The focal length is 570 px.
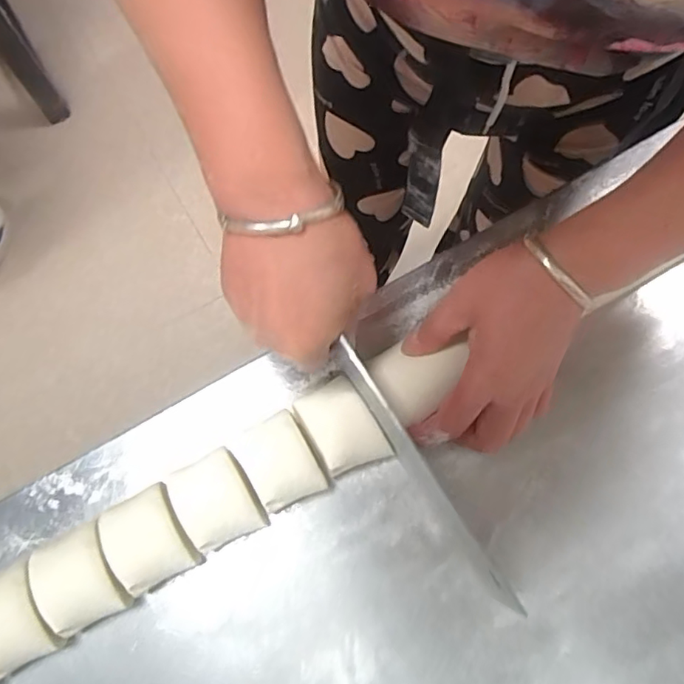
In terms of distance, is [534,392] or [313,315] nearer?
[313,315]

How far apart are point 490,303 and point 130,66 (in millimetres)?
1333

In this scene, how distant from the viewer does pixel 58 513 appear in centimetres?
36.9

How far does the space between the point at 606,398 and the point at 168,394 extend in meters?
0.940

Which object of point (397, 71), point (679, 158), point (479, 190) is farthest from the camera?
point (479, 190)

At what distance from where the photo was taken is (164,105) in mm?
1326

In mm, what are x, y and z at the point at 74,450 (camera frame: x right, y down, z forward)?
(-526, 213, 1119)

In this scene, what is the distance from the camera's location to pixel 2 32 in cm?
106.8

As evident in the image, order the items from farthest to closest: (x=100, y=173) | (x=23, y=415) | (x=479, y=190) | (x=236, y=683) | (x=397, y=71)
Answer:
(x=100, y=173) → (x=23, y=415) → (x=479, y=190) → (x=397, y=71) → (x=236, y=683)

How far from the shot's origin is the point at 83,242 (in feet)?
4.077

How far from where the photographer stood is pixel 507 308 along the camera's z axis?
31.3 cm

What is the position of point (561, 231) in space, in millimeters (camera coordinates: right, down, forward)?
(117, -59, 305)

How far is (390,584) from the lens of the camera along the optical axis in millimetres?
353

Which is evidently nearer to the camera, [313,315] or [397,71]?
[313,315]

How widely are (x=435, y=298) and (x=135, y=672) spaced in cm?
30.6

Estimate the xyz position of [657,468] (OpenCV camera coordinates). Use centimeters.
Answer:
(20.8, 8.3, 37.4)

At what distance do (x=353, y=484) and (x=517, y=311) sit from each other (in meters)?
0.152

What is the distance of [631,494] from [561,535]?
0.183 feet

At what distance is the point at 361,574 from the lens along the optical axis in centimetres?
35.4

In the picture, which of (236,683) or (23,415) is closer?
(236,683)

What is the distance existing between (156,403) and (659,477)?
3.198 feet

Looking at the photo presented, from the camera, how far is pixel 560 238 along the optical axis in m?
0.305

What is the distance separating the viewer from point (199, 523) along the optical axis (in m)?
0.335
